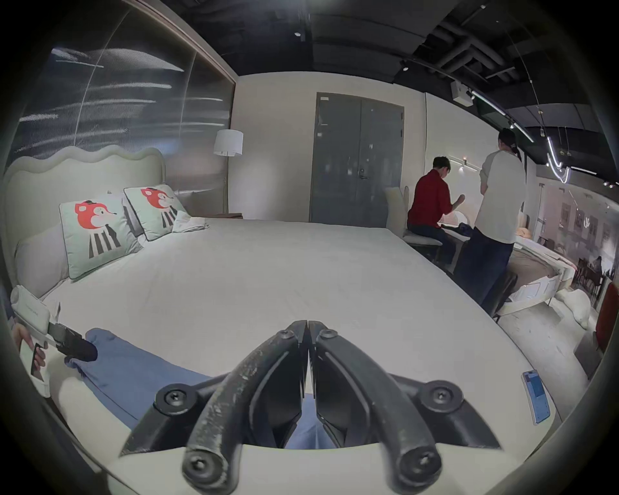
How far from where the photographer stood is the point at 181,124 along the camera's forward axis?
1.348 metres

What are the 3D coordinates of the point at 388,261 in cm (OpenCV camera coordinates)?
(32.8, 5.6, 71.9)

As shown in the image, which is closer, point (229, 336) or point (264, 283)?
point (229, 336)

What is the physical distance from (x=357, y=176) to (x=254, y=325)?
8.937ft

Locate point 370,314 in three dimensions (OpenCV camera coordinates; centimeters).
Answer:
(14.8, 16.1, 40.6)

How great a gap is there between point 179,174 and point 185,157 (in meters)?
0.228

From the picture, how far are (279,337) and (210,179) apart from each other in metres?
2.664

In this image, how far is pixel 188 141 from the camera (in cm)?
154.0

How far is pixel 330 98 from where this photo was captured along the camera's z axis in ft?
7.194

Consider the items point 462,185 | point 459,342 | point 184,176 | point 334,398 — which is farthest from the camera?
point 462,185

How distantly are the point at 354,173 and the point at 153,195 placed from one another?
2.556 meters

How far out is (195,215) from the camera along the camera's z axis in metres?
1.933

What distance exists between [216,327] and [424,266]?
773mm

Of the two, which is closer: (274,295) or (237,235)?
(274,295)

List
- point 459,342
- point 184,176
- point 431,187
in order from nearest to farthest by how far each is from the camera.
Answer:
point 459,342, point 431,187, point 184,176

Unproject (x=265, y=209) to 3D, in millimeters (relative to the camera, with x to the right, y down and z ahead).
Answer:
(-687, -608, 2801)

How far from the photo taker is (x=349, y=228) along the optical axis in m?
1.231

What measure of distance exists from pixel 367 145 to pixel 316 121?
855mm

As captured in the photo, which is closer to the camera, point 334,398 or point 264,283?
point 334,398

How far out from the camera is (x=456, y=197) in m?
2.547

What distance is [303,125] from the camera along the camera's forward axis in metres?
2.369

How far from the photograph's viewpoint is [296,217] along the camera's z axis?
112.34 inches

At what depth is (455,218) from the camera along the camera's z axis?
216.0 cm
